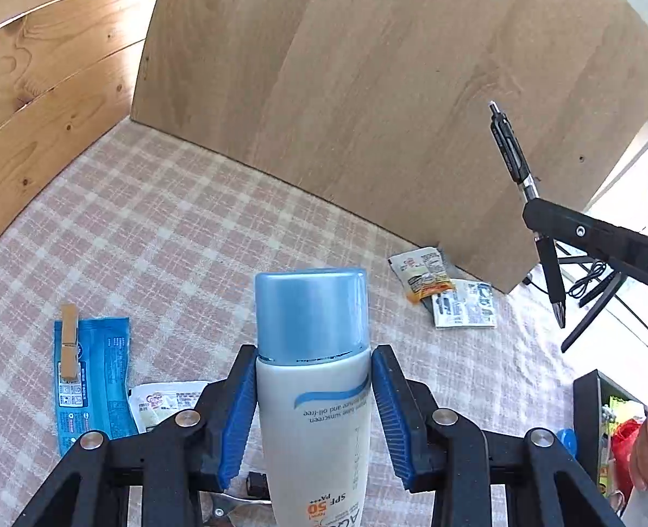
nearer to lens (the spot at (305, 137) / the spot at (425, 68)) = spot at (425, 68)
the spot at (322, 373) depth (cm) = 10
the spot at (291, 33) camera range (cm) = 26
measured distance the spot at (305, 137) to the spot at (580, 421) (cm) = 50
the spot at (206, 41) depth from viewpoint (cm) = 27
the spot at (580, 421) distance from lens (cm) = 31
